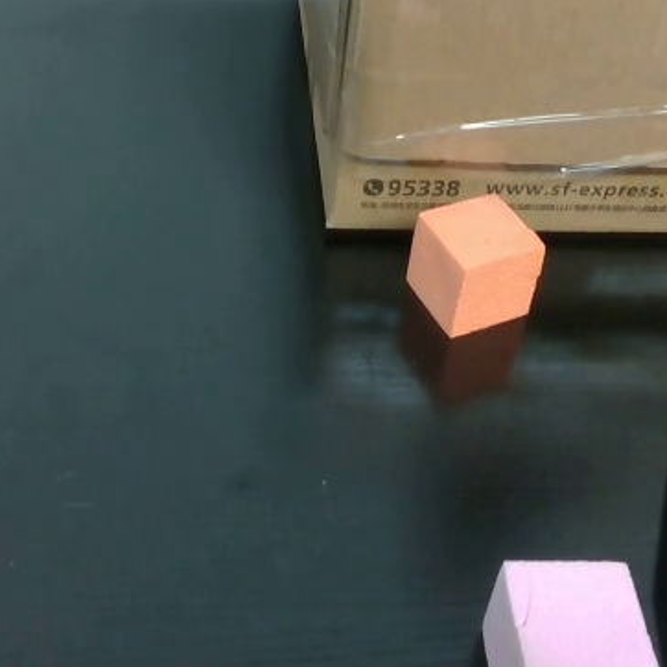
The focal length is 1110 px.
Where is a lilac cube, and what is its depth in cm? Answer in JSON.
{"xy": [572, 623], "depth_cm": 30.4}
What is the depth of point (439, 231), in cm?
42.2
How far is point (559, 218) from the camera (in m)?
0.473
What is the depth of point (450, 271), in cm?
41.7
